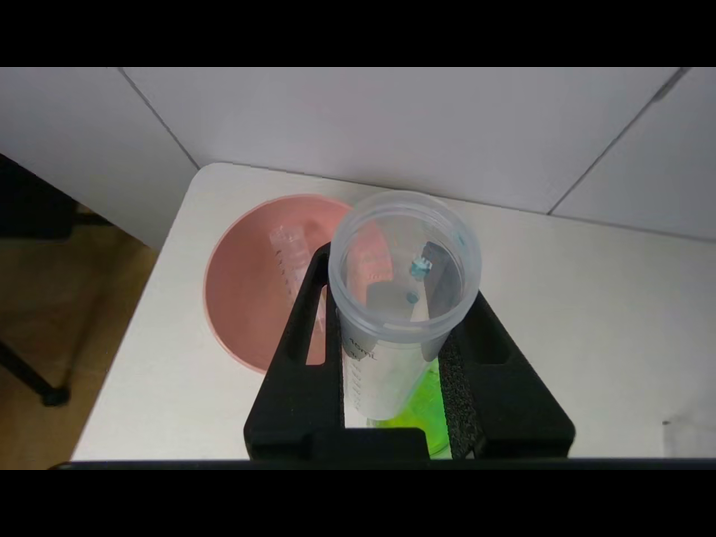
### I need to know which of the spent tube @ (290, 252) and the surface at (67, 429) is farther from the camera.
the surface at (67, 429)

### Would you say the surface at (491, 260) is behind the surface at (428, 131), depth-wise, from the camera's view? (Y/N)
Y

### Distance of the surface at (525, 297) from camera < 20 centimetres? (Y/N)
N

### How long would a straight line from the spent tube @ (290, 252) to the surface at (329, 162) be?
11.2 centimetres

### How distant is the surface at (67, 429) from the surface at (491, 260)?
131.4 centimetres

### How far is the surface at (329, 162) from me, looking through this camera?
36.9 centimetres

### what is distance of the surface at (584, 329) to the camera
32.8 centimetres

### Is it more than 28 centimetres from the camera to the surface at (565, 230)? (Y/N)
Y

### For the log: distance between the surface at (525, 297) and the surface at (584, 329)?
5.7 centimetres

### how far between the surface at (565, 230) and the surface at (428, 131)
18.2 centimetres

